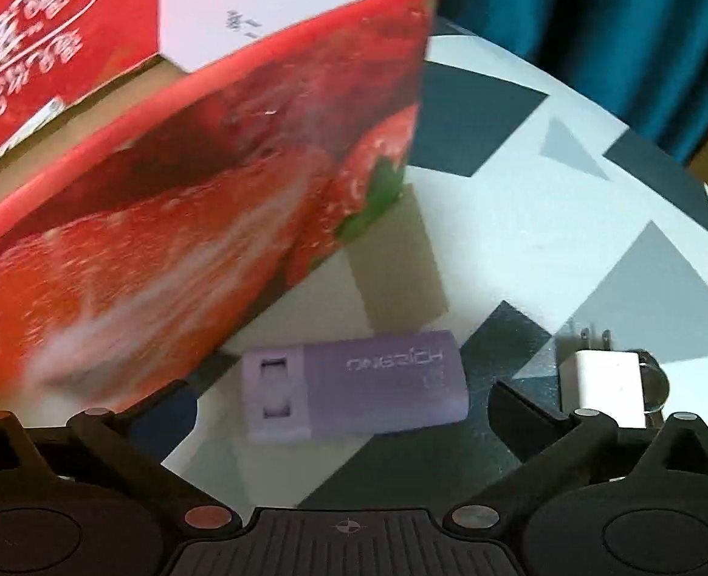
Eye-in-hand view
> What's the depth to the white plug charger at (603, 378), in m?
0.18 metres.
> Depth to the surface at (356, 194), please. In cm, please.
20 centimetres.
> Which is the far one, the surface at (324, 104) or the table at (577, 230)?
The table at (577, 230).
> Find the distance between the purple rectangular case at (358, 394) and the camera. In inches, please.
7 inches.
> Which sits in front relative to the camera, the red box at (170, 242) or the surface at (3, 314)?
The surface at (3, 314).
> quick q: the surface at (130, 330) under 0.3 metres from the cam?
Yes.
